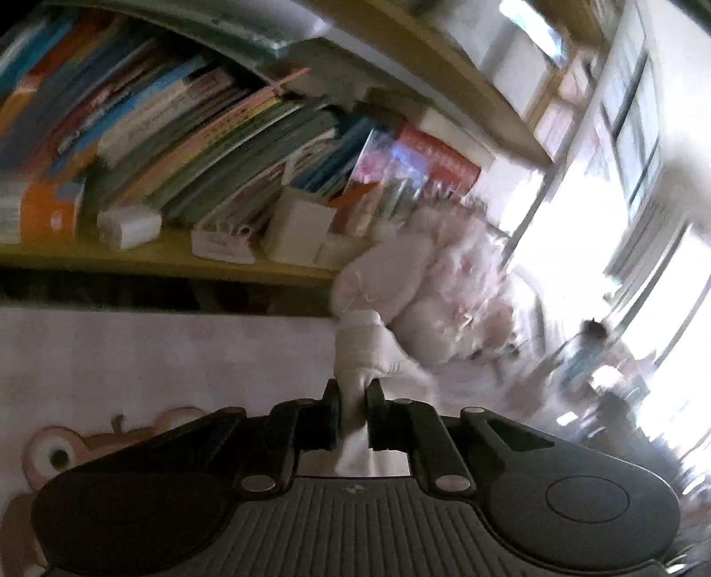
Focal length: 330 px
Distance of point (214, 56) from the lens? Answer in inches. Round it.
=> 9 in
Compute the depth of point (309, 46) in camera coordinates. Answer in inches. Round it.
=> 12 in
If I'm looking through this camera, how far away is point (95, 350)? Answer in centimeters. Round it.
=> 19 cm
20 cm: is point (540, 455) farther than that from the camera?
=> No
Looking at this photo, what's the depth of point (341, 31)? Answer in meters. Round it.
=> 0.27 m
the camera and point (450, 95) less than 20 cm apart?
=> No
